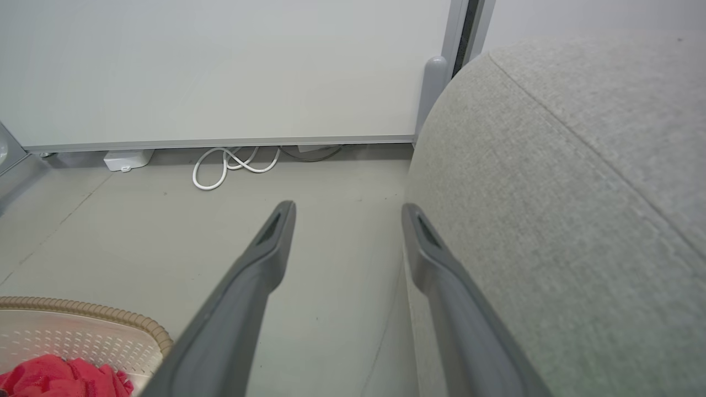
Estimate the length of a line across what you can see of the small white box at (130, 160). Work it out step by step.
Physical span: about 9.9 cm
Edges: (105, 162), (149, 160)
Span in pixels = sqrt((149 - 105)^2 + (162 - 160)^2) = 44 px
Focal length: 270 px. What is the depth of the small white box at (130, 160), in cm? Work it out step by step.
Distance from the camera = focal length * physical span / span in pixels = 270 * 9.9 / 44 = 60.8 cm
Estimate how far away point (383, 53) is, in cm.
47.9
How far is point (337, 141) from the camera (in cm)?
60.5
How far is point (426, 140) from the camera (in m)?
0.25
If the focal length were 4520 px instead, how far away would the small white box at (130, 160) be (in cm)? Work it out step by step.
Distance from the camera = focal length * physical span / span in pixels = 4520 * 9.9 / 44 = 1017.0 cm
